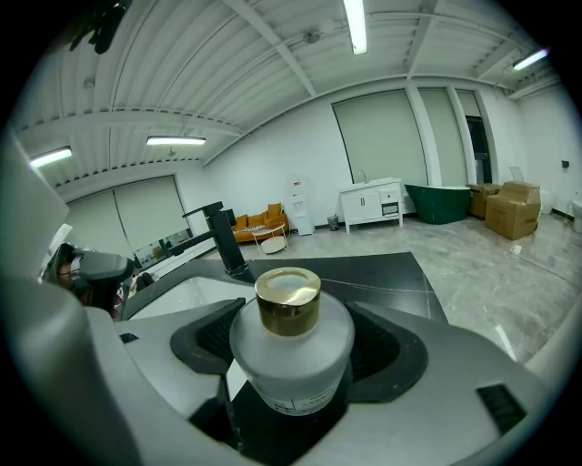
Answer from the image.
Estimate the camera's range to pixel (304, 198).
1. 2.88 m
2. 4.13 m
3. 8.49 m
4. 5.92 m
1
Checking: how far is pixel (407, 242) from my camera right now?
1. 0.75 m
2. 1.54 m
2
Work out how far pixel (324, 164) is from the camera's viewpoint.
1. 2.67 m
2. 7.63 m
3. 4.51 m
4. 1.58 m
1
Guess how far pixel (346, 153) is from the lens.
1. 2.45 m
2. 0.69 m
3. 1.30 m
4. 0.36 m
1
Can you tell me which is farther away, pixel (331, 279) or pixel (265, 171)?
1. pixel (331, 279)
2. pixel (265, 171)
2
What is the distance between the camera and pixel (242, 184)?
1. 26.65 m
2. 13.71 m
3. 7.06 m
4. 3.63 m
4
